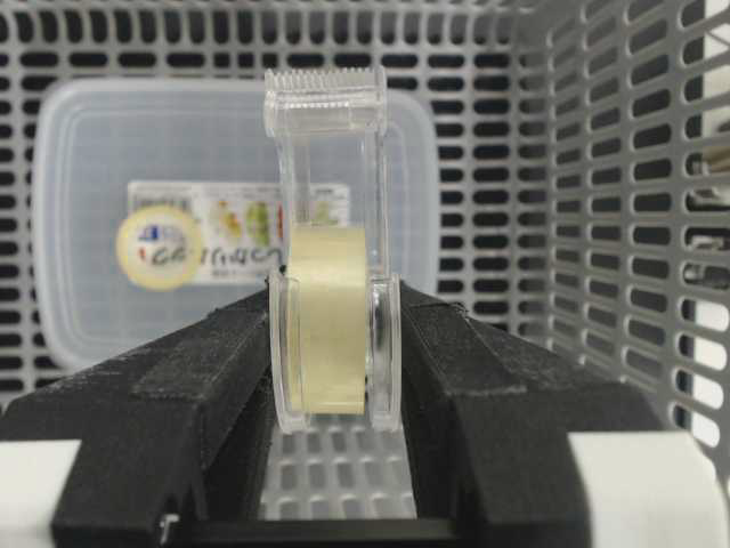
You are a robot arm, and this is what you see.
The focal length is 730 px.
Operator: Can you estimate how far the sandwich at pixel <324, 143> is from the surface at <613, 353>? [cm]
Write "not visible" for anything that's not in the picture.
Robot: not visible
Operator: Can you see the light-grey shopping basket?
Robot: Yep.
